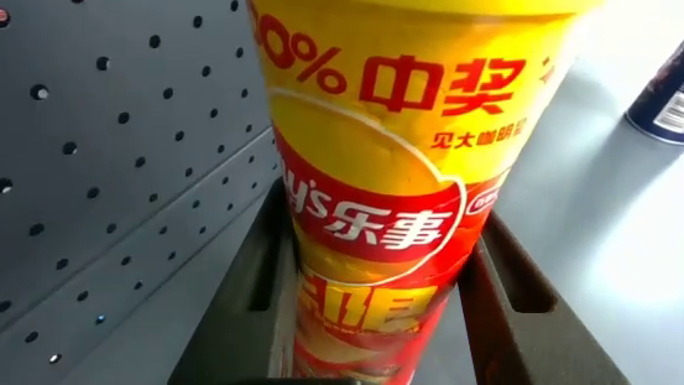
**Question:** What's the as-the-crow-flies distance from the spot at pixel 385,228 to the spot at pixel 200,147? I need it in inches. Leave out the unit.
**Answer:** 6.7

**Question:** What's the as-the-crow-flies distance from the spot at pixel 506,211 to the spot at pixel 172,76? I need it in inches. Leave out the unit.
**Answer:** 9.5

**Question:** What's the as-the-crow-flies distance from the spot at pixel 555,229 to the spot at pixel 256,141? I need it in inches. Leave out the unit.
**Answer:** 8.7

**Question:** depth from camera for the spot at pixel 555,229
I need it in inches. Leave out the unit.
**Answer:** 11.5

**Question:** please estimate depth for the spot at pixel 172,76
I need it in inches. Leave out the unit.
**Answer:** 7.3

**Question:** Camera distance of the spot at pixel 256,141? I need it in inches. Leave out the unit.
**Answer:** 10.4

